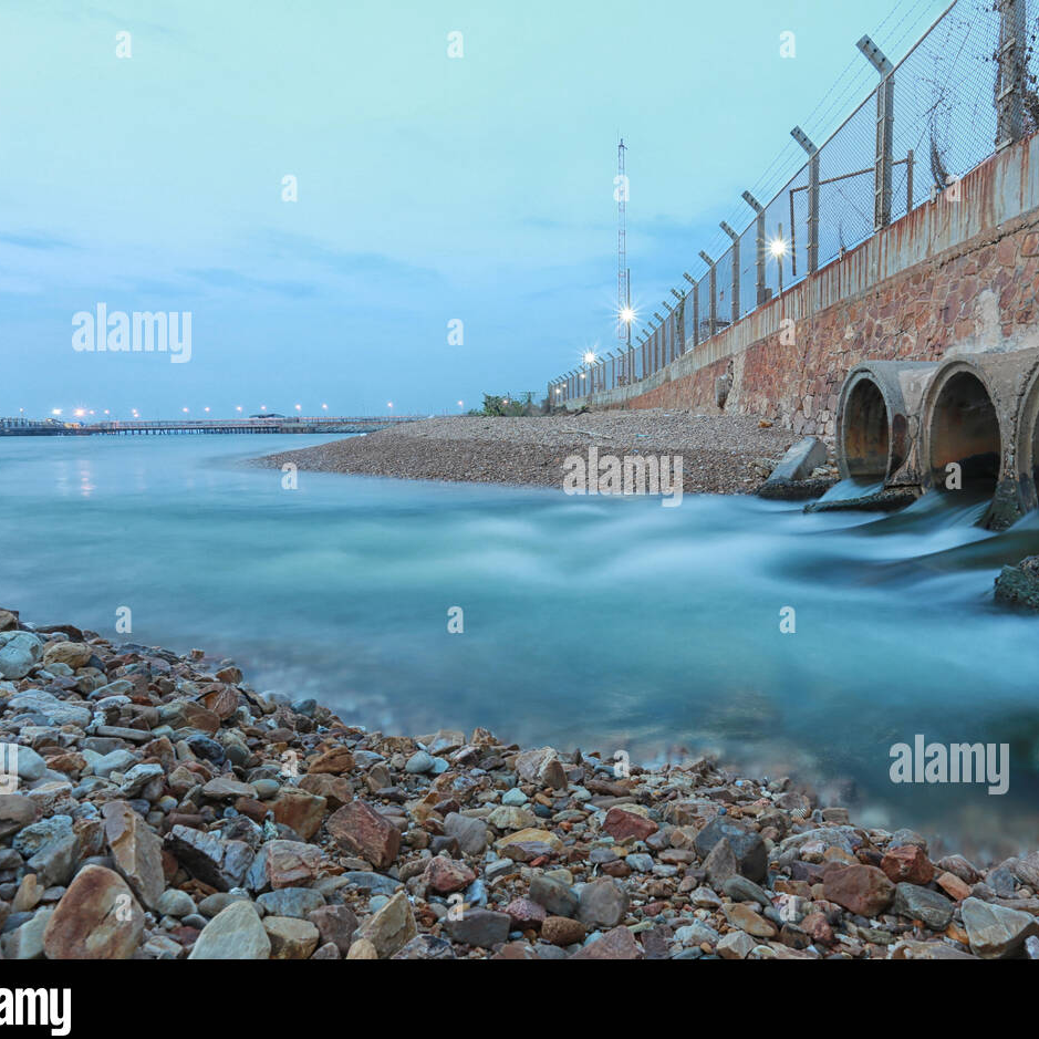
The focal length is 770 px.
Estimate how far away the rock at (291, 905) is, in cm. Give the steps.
Opposite edges: (257, 896), (324, 904)
Physical span ≈ 13.7 cm
Span in the image = √((324 - 257)² + (904 - 896)²) = 67 px
Distance from the camera = focal length · physical span / span in the image = 770 · 13.7 / 67 = 157.4 cm
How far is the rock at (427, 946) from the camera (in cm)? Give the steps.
Opposite edges: (390, 956), (456, 955)
Physical span ≈ 12.8 cm
Span in the image = √((456 - 390)² + (956 - 955)²) = 66 px
Distance from the camera = focal length · physical span / span in the image = 770 · 12.8 / 66 = 149.3 cm
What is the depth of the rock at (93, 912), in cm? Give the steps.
Opposite edges: (46, 924), (144, 924)
Physical span ≈ 17.6 cm
Span in the image = 144 - 46 = 98 px
Distance from the camera = focal length · physical span / span in the image = 770 · 17.6 / 98 = 138.3 cm
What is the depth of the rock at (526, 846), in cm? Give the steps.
Opposite edges: (498, 849), (561, 841)
Physical span ≈ 15.9 cm
Span in the image = √((561 - 498)² + (849 - 841)²) = 64 px
Distance from the camera = focal length · physical span / span in the image = 770 · 15.9 / 64 = 191.3 cm
